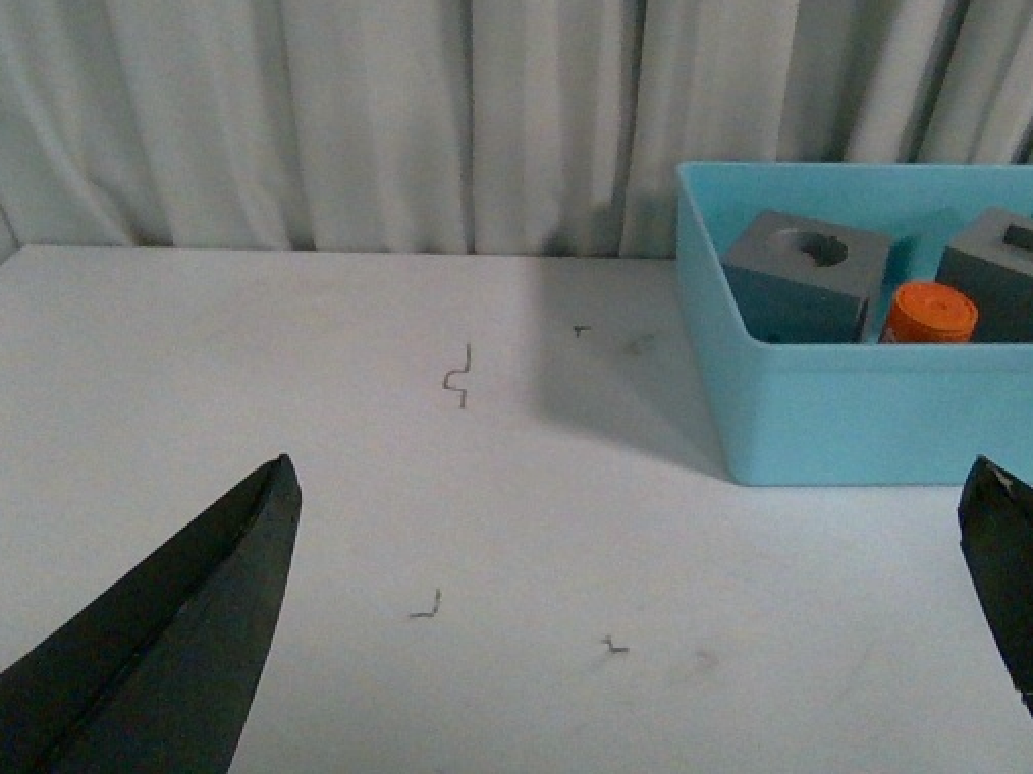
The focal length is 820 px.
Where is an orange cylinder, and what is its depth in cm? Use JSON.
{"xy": [932, 314], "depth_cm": 46.6}
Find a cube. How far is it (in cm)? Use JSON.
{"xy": [805, 275], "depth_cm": 49.1}
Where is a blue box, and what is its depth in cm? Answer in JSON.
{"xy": [873, 432], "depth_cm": 43.2}
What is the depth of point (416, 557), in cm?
41.6
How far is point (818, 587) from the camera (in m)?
0.402
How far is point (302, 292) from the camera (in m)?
0.624
